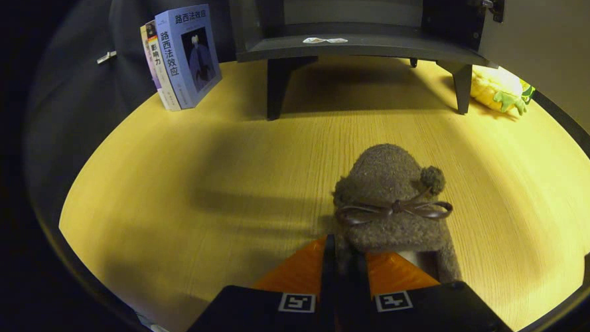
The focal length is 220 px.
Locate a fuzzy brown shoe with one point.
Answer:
(388, 198)

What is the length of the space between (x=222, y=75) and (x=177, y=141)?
29.6 centimetres

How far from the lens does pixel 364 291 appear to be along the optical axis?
7.7cm

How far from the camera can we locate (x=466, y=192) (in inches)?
6.79

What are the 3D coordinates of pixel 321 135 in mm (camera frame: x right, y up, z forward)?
(33, 45, 276)

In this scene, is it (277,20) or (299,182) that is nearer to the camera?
(299,182)

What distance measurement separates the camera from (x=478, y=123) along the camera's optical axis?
0.237 m

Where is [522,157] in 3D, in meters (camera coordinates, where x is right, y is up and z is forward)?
(0.305, 0.003, 0.174)

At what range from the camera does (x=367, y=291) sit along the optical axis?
76 millimetres

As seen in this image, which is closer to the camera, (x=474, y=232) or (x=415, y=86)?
(x=474, y=232)

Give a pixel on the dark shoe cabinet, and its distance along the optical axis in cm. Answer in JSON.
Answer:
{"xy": [358, 42], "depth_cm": 20.8}

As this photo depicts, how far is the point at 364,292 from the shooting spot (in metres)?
0.076

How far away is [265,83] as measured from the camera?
1.404ft

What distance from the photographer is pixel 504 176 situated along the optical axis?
0.550 feet

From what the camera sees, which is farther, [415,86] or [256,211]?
[415,86]

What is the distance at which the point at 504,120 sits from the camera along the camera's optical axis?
23.0 cm

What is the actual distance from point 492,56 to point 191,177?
1.415ft

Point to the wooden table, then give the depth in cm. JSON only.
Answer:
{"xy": [192, 178], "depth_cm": 26.3}

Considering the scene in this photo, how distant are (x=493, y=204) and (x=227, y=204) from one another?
28.3 cm

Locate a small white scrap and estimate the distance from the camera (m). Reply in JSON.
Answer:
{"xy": [325, 40], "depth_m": 0.225}

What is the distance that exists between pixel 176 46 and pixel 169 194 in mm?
287
